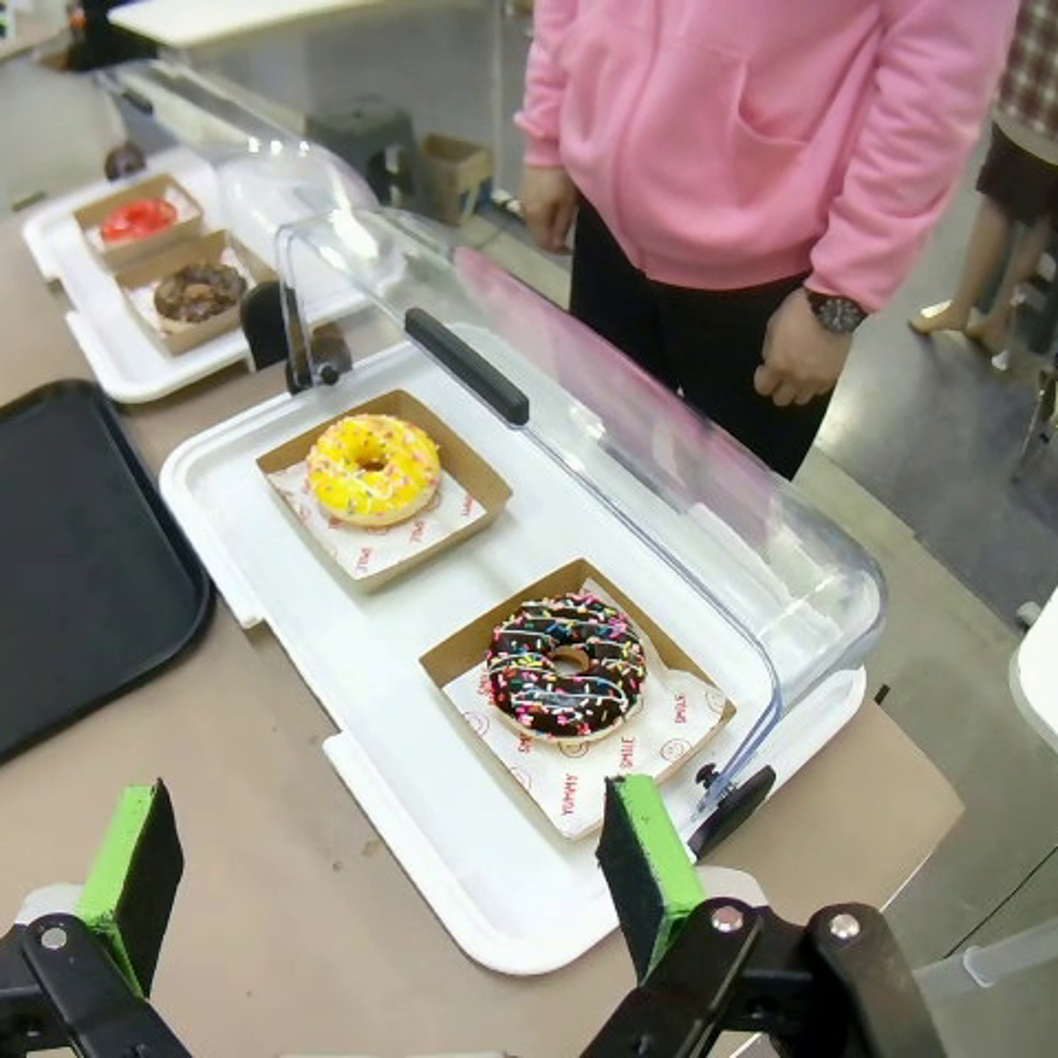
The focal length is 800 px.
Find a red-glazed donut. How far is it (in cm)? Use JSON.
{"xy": [137, 219], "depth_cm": 81.6}
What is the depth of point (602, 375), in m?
0.396
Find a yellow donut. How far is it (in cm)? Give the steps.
Position in the image: (373, 468)
Edge pixels: (309, 470), (439, 470)
Apparent size = 439 - 309 = 130 px
Real size ≈ 8.9 cm
Depth = focal length × real size / apparent size = 800 × 8.9 / 130 = 54.8 cm
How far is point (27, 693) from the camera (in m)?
0.487
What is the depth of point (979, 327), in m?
1.934
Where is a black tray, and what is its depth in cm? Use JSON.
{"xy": [34, 578], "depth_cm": 54.6}
